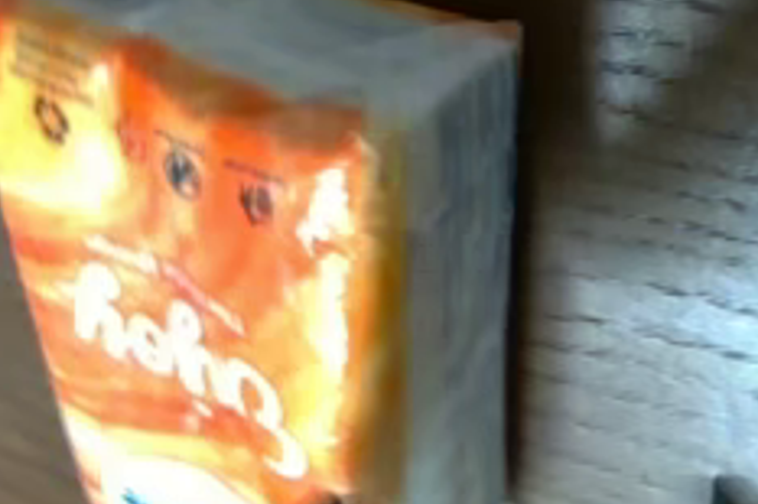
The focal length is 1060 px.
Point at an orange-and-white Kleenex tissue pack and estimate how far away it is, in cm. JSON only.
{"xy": [245, 118], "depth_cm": 8.5}
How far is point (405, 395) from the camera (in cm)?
9.6
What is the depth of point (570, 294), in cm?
11.5
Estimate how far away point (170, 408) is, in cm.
10.6
